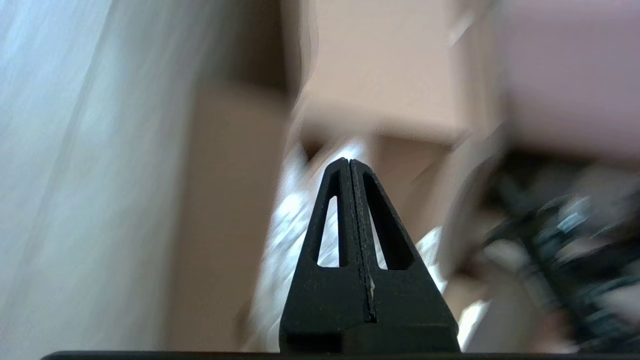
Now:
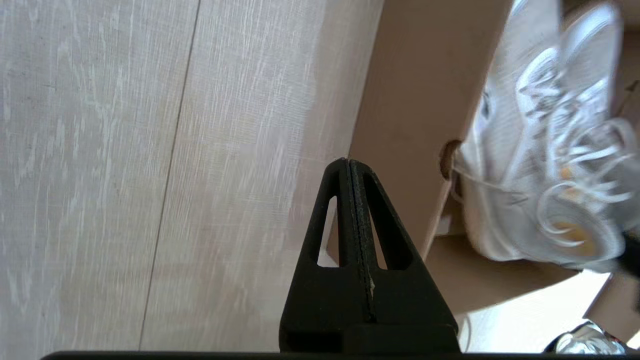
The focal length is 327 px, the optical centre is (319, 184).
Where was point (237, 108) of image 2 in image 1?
[98, 276]
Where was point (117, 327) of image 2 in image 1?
out of view
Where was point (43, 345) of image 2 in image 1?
out of view
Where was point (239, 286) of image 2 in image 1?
out of view
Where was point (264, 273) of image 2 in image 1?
out of view
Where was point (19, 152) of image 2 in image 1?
out of view
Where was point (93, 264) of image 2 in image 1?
out of view
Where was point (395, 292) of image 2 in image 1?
on the gripper
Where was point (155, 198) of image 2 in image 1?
out of view
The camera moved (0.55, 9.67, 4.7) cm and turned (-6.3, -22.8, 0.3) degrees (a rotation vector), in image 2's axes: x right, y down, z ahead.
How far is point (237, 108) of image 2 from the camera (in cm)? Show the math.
Match in image 1: (98, 276)
Lens distortion: small
Corrected for the turn = (98, 276) rotated by (6.3, 22.8, -0.3) degrees = (257, 228)
Disparity in y = 228 − 108 = 120 px
Pixels from centre = 228 − 184 = 44 px
Depth = (focal length × move down − pixels from centre × move ahead) ÷ disparity = (327 × 9.67 − 44 × 4.7) ÷ 120 = (3162.09 − 206.8) ÷ 120 = 2955.29 ÷ 120 = 24.6 cm
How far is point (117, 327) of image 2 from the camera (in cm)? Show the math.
Match in image 1: out of view, so can't triangulate
Estimated depth ≈ 26.3 cm
